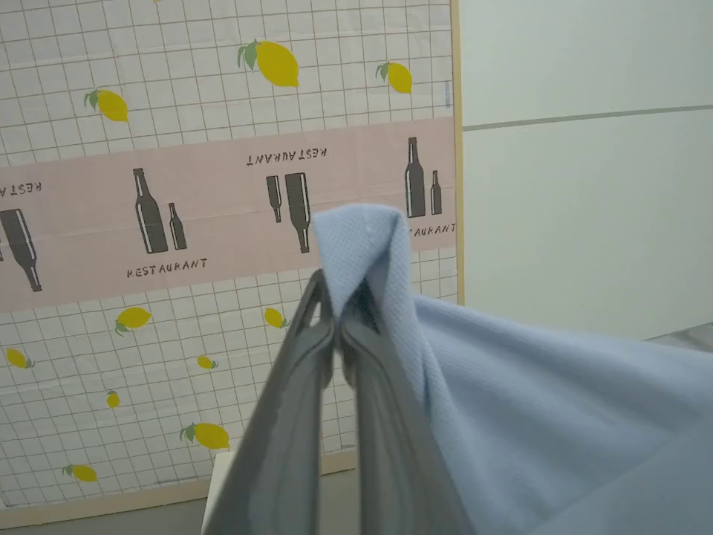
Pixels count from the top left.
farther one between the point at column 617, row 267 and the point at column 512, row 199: the point at column 617, row 267
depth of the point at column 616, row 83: 43.7 inches
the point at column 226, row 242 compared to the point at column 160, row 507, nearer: the point at column 226, row 242
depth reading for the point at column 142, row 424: 34.5 inches
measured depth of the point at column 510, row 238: 46.1 inches
